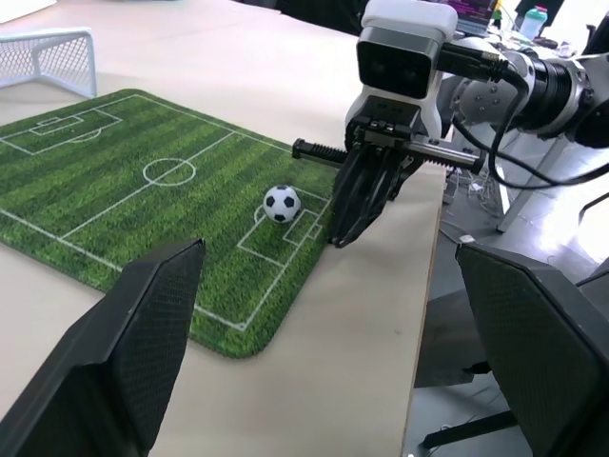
(1) How far apart are pixel (224,307) and the ball @ (283,203) in real space, point to point? Roughly is fine. Answer in a sentence.
Solution: The distance from pixel (224,307) to the ball @ (283,203) is 8 cm.
(2) How much distance separates the camera from the ball @ (283,203)? Roughly is fine. Answer in a sentence.
Solution: The ball @ (283,203) has a depth from the camera of 23 cm.
(3) For pixel (82,150) and pixel (148,209), how much farther from the camera is the first? Roughly is fine. Answer in a sentence.
Solution: Relative to pixel (148,209), pixel (82,150) is further back by 4 cm.
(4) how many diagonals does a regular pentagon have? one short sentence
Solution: A regular pentagon has five diagonals.
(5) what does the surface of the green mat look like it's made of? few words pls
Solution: Short artificial turf, or a print of grass
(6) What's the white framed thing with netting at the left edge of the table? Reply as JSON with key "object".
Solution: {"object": "toy soccer goal"}
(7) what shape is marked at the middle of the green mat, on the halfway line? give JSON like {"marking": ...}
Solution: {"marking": "white circle"}
